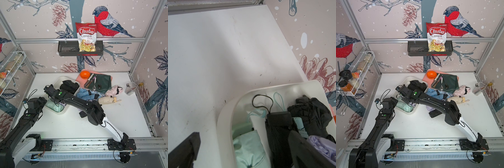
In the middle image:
How far should you strafe to line up with the slim black umbrella located at 279,131? Answer: right: 0.077 metres
Please estimate how far the slim black umbrella located at 279,131 lies ahead of the gripper tips along its pointing axis. Answer: approximately 0.078 metres
